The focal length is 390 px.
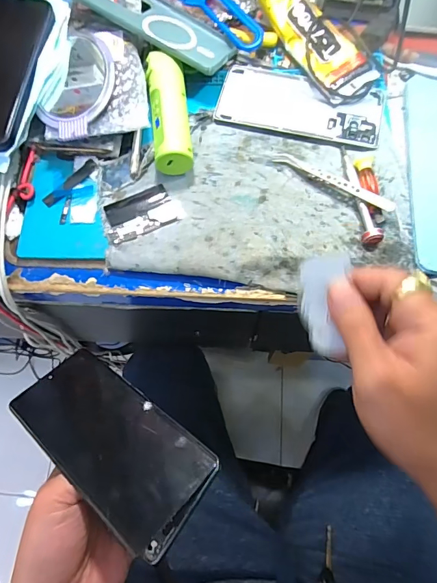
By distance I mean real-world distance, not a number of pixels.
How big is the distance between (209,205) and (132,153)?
3.59 inches

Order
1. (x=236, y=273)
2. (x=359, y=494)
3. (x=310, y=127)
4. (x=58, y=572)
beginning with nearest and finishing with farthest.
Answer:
(x=58, y=572) < (x=236, y=273) < (x=310, y=127) < (x=359, y=494)

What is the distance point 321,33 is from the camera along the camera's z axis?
38.3 centimetres

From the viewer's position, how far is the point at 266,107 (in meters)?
0.390

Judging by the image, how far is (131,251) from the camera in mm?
342

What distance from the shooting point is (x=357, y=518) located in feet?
1.528

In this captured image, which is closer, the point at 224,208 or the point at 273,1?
the point at 224,208

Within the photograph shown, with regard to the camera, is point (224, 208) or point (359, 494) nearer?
point (224, 208)

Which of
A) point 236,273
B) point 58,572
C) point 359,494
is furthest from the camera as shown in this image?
point 359,494

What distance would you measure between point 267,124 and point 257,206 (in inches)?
3.60

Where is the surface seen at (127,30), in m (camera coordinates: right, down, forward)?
(-0.089, -0.255, 0.380)

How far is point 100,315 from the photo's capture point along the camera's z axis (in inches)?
23.19

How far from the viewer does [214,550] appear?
428 mm

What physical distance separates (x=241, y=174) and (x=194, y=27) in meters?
0.180

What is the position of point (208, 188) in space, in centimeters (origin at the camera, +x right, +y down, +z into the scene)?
(-1.0, -9.7, 36.6)

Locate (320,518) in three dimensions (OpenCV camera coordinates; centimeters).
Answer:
(12.7, 28.3, 48.6)

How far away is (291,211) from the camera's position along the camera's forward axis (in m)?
0.355

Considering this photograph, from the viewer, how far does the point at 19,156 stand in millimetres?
382

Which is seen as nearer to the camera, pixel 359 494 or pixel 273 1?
pixel 273 1

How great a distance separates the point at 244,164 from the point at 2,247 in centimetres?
23.5

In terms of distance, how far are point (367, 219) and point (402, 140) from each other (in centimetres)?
10.2

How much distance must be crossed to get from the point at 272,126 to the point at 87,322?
1.239 feet

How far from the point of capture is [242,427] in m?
1.072
